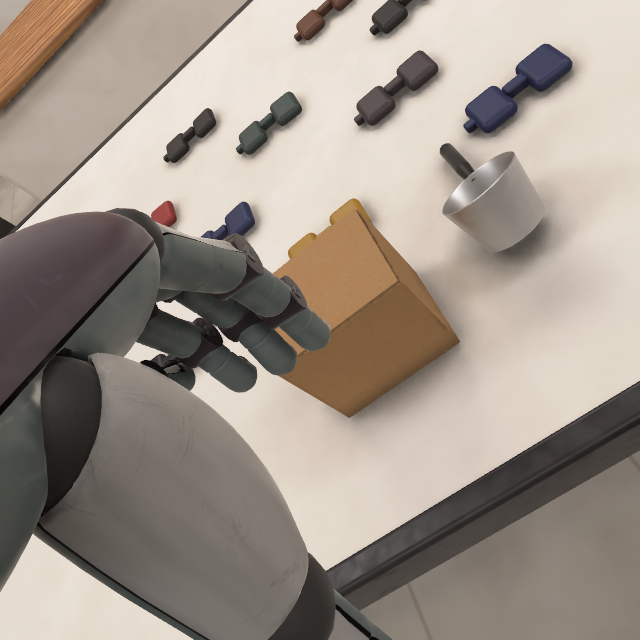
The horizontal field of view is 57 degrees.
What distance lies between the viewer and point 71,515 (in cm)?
7.7

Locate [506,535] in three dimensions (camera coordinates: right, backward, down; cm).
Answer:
(43.3, -135.3, 50.0)

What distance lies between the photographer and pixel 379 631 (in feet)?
0.39

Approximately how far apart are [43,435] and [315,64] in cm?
128.6

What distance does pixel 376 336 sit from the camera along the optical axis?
67.8 centimetres

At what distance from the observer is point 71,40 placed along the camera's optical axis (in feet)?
9.02

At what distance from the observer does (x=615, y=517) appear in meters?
1.24

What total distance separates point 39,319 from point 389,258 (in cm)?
59.4

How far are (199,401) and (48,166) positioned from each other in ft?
11.35

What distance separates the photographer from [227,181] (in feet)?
4.04

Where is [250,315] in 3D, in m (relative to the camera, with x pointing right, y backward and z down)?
(-0.026, -0.216, -0.002)

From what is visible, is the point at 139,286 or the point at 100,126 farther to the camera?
the point at 100,126

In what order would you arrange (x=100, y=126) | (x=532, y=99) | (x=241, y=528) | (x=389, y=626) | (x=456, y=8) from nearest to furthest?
(x=241, y=528), (x=532, y=99), (x=456, y=8), (x=389, y=626), (x=100, y=126)

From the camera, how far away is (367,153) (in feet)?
3.31

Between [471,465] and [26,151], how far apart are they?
3103mm

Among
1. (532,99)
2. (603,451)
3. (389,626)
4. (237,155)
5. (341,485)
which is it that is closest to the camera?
(603,451)

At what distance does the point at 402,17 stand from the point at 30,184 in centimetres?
269.5

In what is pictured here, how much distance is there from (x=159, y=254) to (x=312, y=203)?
3.027 feet

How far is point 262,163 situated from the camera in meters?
1.18

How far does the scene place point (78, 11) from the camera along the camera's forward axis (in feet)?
8.60

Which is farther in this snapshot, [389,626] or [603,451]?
[389,626]

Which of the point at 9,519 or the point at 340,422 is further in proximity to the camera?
the point at 340,422

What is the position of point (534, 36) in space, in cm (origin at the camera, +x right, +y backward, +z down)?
(33.2, -90.1, -43.8)
